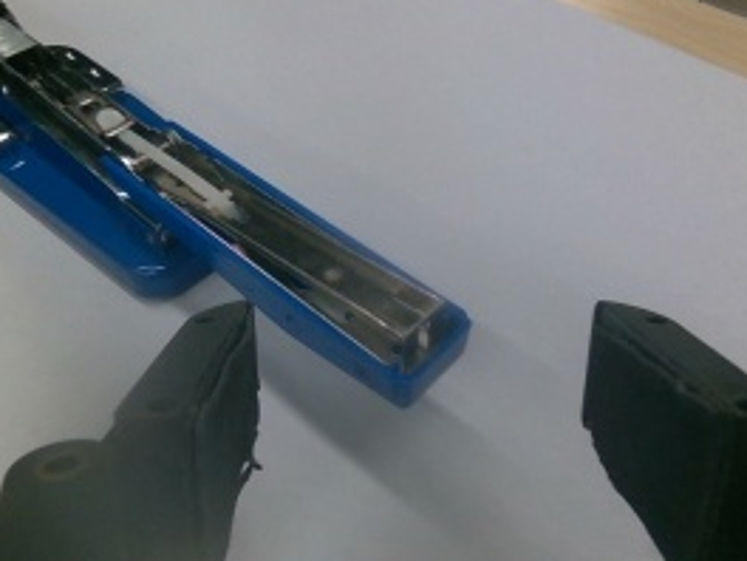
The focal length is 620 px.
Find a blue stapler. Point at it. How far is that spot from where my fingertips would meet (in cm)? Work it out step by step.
Where the fingertips would meet: pixel (415, 341), depth ≈ 11.2 cm
Blue stapler: pixel (157, 205), depth ≈ 16.8 cm
Forward = object depth − fingertip depth = 16.8 − 11.2 = 5.6 cm
Right of the fingertips ≈ -6.6 cm
Down from the fingertips ≈ -3.4 cm
Straight-line distance = √(forward² + right² + down²) = √(5.6² + (-6.6)² + (-3.4)²) = 9.3 cm
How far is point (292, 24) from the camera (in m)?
0.29
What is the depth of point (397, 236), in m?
0.20
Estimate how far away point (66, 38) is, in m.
0.28
